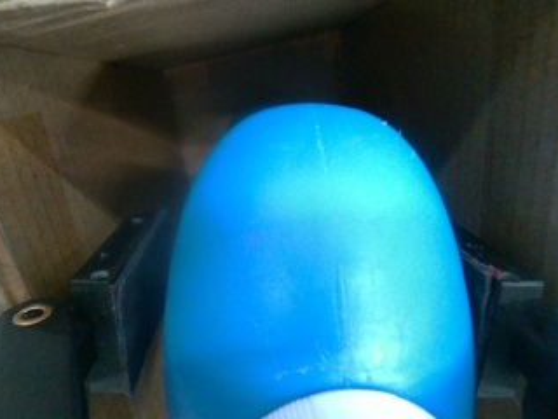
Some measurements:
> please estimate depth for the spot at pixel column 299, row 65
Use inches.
Around 7.9 inches
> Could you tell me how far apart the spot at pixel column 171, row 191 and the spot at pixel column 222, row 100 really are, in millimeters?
Around 58 millimeters
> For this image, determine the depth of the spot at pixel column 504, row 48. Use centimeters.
Around 8.8 centimeters
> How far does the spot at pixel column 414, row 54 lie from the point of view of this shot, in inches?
Around 5.0 inches
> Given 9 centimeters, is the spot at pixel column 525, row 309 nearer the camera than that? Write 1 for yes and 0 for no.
1
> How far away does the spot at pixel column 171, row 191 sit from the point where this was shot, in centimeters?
Around 18.5 centimeters
